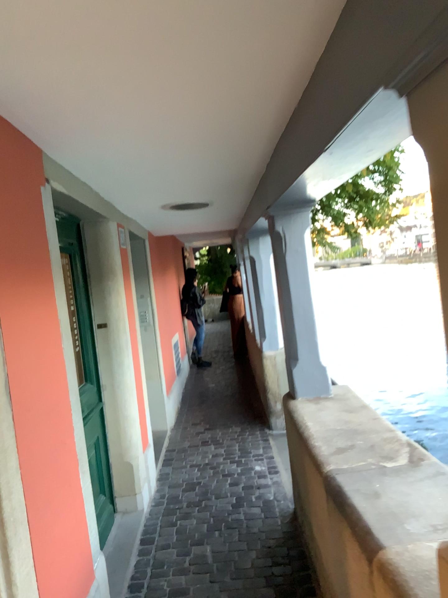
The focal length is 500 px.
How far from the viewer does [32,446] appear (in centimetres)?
154

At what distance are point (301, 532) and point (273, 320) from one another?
2.17 m

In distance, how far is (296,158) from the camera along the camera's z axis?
1898 mm

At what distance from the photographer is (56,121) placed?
5.57 feet

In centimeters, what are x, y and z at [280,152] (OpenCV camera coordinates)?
(25, -61, 216)

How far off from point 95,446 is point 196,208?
1.90 meters

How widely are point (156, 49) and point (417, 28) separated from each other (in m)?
0.69

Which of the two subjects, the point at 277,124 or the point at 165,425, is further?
the point at 165,425

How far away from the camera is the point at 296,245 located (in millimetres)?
2877

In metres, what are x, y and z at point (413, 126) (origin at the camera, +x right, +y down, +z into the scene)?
(0.37, -0.32, 0.96)

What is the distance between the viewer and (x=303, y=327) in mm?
2904

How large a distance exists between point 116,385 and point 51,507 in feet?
5.28

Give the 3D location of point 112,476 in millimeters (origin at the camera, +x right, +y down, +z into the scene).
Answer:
(-715, 1184, 3207)

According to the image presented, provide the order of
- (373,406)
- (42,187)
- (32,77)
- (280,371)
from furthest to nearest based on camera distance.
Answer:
1. (280,371)
2. (373,406)
3. (42,187)
4. (32,77)

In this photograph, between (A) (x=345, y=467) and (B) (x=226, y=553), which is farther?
(B) (x=226, y=553)

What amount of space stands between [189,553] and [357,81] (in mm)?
2526

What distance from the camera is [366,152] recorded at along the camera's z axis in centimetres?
162

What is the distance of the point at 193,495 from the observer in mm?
3469

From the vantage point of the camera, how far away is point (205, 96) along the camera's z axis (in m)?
1.62

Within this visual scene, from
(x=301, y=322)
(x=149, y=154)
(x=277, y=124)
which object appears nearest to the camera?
(x=277, y=124)

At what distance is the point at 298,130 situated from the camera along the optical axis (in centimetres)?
179

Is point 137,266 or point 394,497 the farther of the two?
point 137,266

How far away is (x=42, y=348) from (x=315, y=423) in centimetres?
138
